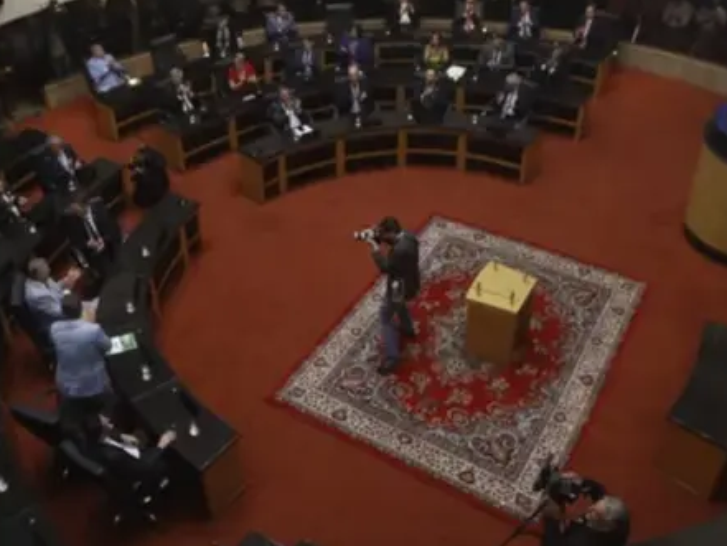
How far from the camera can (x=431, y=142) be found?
11410 mm

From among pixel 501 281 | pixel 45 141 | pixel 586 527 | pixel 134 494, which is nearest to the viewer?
pixel 586 527

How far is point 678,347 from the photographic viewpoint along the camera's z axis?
8.70 metres

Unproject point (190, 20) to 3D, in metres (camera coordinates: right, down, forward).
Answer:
(-2.78, -4.04, 13.74)

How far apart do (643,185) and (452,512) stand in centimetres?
558

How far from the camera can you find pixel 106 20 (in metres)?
13.1

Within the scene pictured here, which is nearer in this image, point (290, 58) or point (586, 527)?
point (586, 527)

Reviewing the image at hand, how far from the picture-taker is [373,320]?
29.8 feet

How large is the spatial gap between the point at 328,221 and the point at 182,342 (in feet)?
8.24

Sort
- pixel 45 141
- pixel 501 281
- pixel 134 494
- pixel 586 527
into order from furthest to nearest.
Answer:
pixel 45 141 > pixel 501 281 > pixel 134 494 > pixel 586 527

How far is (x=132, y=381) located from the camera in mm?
7308

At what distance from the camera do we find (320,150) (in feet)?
36.4

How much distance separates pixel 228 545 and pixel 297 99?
6.16 m

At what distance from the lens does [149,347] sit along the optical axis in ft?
25.0

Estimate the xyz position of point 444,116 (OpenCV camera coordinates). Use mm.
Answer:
(1024, -2023, 11263)

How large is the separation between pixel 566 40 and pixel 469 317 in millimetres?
7015

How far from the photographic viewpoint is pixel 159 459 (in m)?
6.64

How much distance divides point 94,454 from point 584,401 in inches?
167

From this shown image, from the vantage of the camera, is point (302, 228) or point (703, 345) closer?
point (703, 345)

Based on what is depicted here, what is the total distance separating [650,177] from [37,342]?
7.52 metres

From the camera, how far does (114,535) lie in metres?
7.01

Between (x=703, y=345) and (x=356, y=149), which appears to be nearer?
(x=703, y=345)

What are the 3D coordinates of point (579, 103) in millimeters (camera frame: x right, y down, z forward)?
(2859, -2277, 11741)
